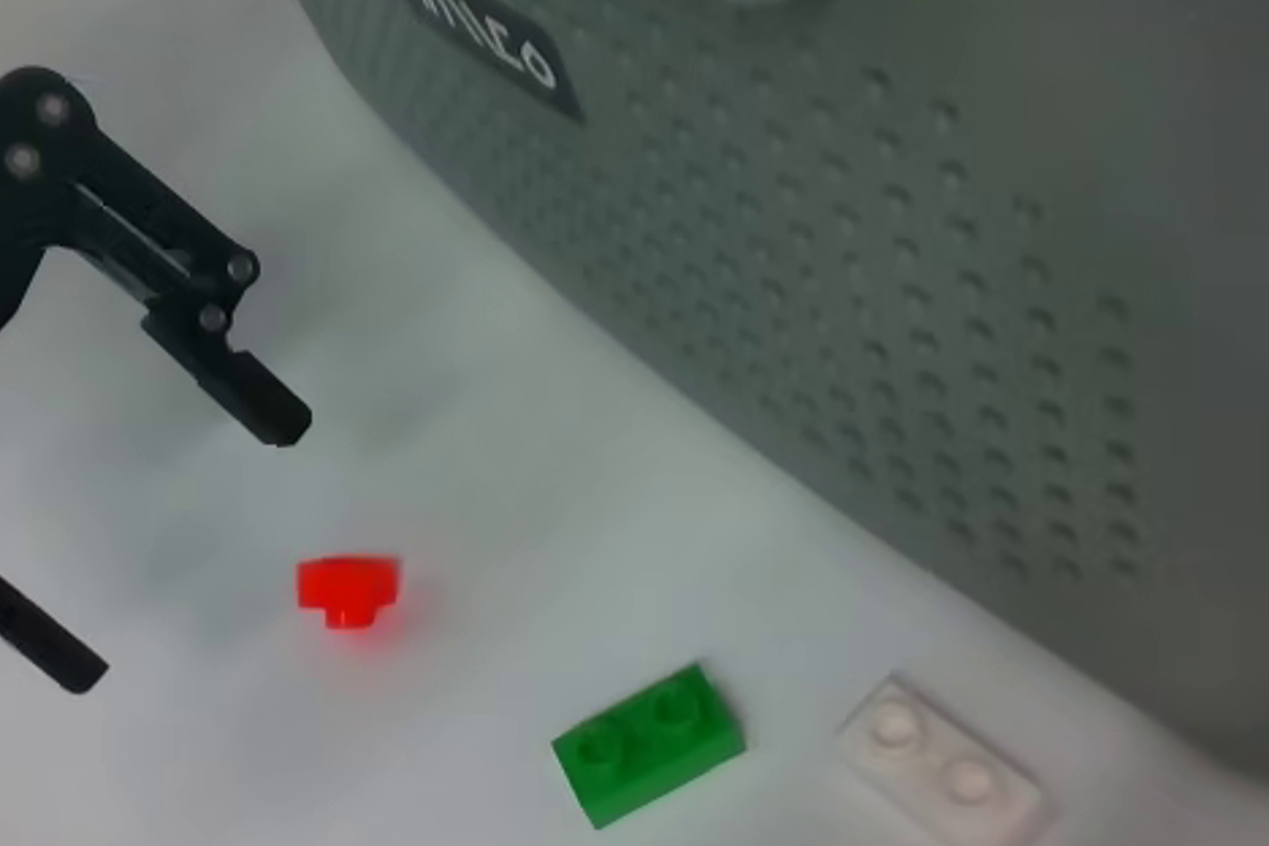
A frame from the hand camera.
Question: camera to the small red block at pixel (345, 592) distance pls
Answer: 0.335 m.

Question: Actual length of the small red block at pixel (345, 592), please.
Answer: 0.022 m.

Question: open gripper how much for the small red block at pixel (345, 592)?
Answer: 0.015 m.

